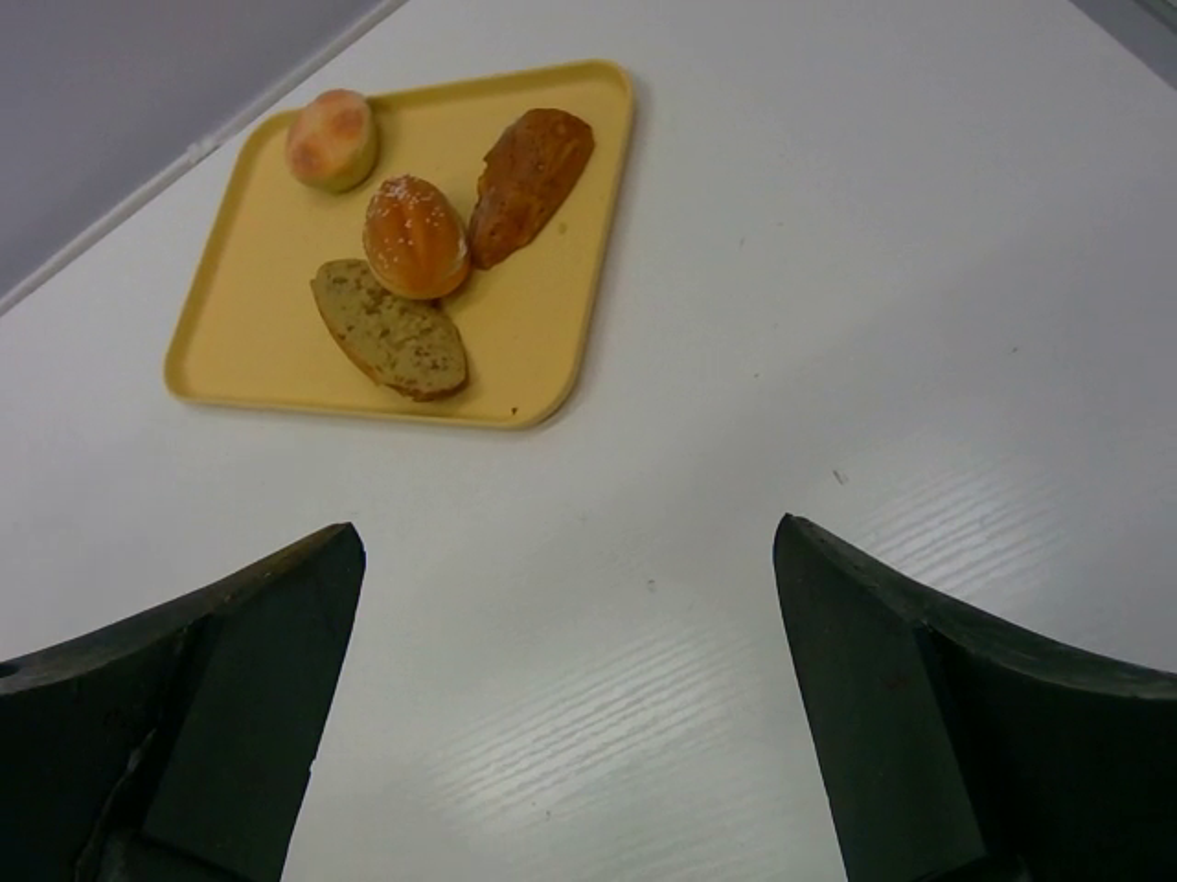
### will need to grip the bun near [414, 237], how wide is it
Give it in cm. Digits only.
5.2

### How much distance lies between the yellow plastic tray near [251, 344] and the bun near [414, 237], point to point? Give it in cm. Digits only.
16.4

